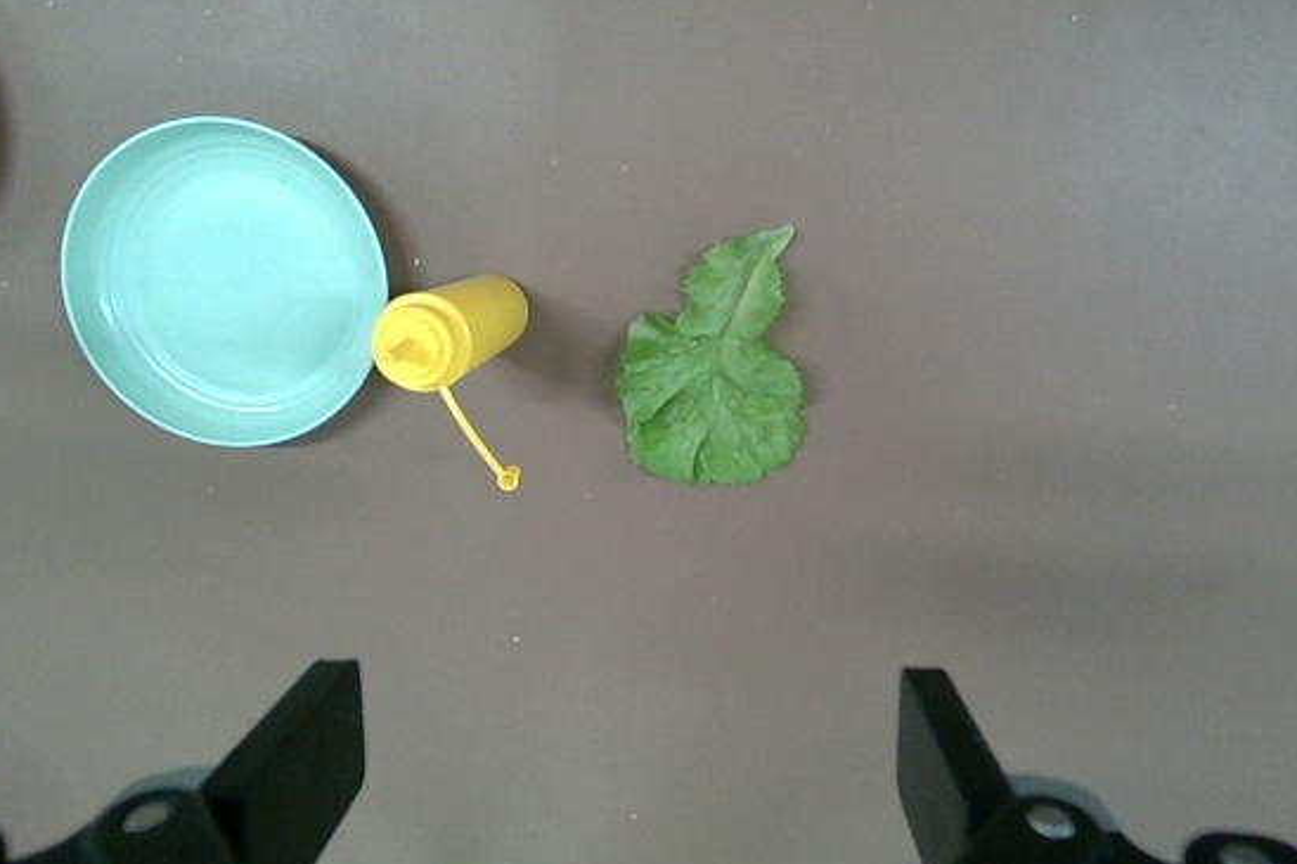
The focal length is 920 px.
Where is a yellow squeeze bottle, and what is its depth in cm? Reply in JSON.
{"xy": [434, 337], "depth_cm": 41.7}
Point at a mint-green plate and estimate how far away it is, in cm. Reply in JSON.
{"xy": [223, 256], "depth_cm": 56.2}
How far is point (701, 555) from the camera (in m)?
0.595
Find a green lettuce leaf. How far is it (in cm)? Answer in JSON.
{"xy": [711, 398], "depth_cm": 56.8}
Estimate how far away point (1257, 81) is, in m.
0.532
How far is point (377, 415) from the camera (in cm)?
58.4
